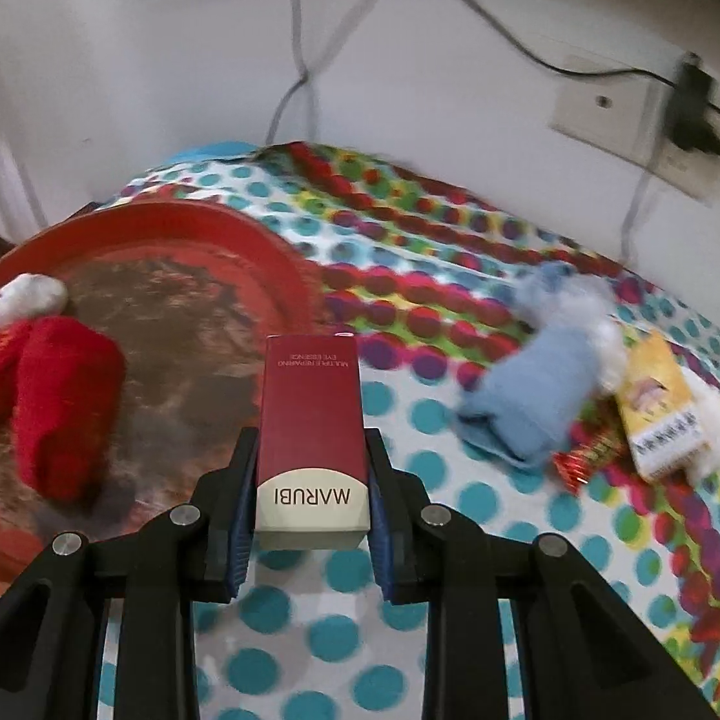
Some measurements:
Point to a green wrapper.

No green wrapper visible

Point to the blue sock roll, then give the depth in cm.

<531, 411>, 19 centimetres

Locate the red candy wrapper and estimate the distance from the camera (cm).

<589, 459>, 18 centimetres

